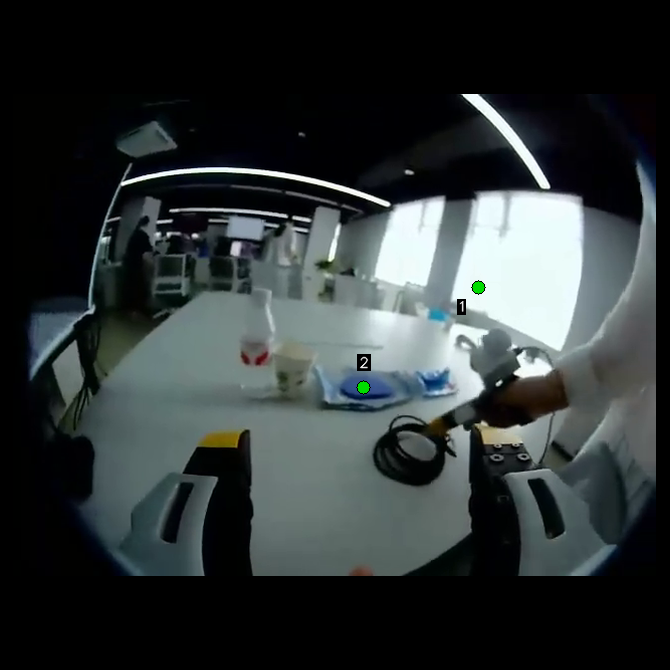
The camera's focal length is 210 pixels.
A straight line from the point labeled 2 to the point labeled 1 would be 274 cm long.
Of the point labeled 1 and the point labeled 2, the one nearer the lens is the point labeled 2.
